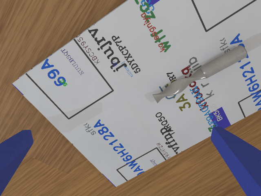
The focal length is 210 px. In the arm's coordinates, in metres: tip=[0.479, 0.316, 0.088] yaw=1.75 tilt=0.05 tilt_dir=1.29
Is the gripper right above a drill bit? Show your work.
Drill bit: pixel (204, 72)
Spot straight below the gripper: (118, 81)
Offset right in the picture ≈ 0.072 m
Offset up in the picture ≈ 0.011 m
Picture right, in the arm's axes = (cos(yaw), sin(yaw)) = (cos(1.75), sin(1.75)) = (-0.178, 0.984)
Picture up, in the arm's axes = (-sin(yaw), cos(yaw)) = (-0.984, -0.178)
Move = offset right × picture right + offset up × picture up = 0.072 × (-0.178, 0.984) + 0.011 × (-0.984, -0.178) = (-0.024, 0.069) m
New position = tip + move = (0.479, 0.316) + (-0.024, 0.069) = (0.455, 0.385) m
Length of the move = √((-0.024)² + 0.069²) = 0.073 m
Lined up (within 0.02 m)? 0.073 ≥ 0.02, so no
